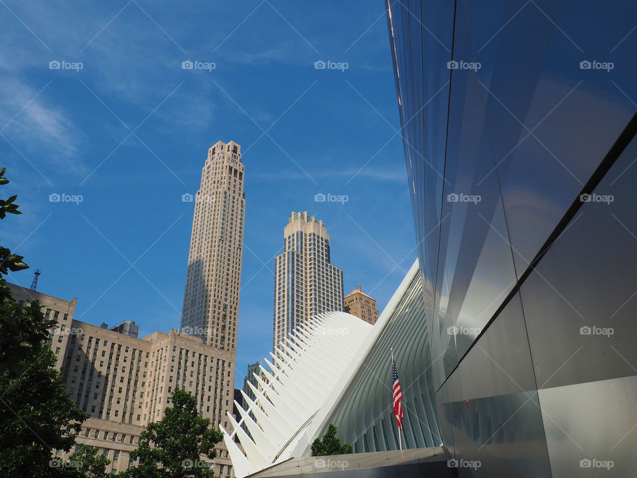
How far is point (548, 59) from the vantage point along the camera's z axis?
199 cm

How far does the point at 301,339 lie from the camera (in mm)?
52156

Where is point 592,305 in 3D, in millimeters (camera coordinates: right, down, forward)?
(1009, 245, 1751)

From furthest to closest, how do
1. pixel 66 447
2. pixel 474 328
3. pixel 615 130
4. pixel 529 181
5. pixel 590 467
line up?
pixel 66 447 → pixel 474 328 → pixel 529 181 → pixel 590 467 → pixel 615 130

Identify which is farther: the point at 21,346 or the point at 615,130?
the point at 21,346

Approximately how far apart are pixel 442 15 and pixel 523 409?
10.6 feet

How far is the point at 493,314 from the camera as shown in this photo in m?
3.53

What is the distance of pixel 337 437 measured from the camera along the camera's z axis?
29812mm

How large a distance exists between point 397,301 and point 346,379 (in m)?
6.62

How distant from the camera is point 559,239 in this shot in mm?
2049

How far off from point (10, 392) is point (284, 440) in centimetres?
1754

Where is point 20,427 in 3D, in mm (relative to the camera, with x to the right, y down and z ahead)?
(-10448, 6605, 16719)

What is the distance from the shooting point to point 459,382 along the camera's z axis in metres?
6.30

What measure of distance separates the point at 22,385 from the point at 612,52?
19983mm

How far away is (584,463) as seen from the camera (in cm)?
193

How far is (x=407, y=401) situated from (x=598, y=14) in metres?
31.3

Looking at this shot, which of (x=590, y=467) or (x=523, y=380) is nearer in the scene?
(x=590, y=467)

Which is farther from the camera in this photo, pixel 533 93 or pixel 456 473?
pixel 456 473

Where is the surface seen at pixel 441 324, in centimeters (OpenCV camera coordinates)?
(217, 150, 839)

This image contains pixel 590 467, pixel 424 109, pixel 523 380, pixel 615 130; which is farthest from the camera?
pixel 424 109

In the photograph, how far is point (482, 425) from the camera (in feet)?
15.3

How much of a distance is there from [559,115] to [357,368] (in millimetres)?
29671

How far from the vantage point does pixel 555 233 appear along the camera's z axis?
209 cm
